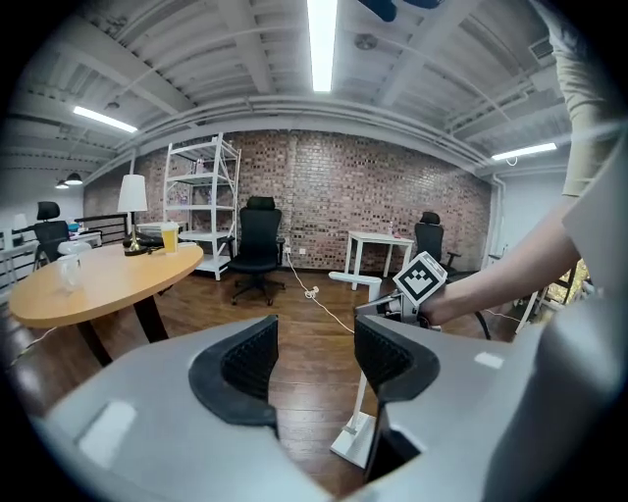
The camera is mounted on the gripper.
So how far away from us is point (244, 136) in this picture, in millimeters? around 1979 millimeters
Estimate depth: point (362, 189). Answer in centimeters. around 223.1 centimeters
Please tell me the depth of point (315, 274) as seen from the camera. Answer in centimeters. around 240.0 centimeters
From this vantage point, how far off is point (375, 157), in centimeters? around 212.8 centimeters
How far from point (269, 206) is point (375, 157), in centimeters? around 187.5 centimeters
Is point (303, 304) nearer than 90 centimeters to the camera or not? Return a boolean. false
